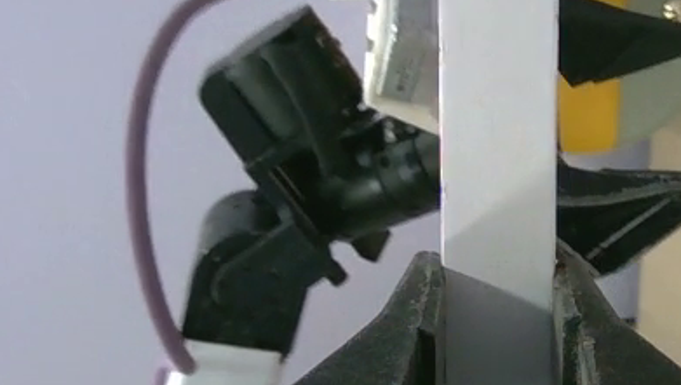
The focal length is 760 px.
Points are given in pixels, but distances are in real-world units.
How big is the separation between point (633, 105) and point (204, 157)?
37.6cm

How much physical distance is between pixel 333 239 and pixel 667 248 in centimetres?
41.2

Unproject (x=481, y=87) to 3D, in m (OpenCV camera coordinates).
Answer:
(0.024, -0.018, 0.126)

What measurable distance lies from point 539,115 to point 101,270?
0.660m

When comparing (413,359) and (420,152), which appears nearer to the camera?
(413,359)

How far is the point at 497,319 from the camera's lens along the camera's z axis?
4.10 inches

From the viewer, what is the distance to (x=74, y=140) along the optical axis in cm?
70.1

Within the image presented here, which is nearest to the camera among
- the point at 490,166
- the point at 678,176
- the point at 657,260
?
the point at 490,166

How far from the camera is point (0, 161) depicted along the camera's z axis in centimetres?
70.2

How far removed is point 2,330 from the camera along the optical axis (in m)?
0.743

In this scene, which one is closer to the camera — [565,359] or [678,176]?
[565,359]

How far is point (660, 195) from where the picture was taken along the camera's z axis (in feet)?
1.028

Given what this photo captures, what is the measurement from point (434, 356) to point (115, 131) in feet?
2.114

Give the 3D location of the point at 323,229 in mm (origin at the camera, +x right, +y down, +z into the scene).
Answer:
(-7, 19, 402)

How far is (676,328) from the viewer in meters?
0.670

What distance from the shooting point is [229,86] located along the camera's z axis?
0.376m

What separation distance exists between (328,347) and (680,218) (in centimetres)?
50.2

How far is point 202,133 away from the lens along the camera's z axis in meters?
0.707

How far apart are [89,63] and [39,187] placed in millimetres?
115

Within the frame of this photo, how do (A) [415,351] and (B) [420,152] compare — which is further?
(B) [420,152]

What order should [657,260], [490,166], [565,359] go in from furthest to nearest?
[657,260]
[490,166]
[565,359]

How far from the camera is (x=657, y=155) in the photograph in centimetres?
68.7

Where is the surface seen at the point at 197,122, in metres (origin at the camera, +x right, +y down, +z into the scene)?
(-0.119, -0.061, 0.704)
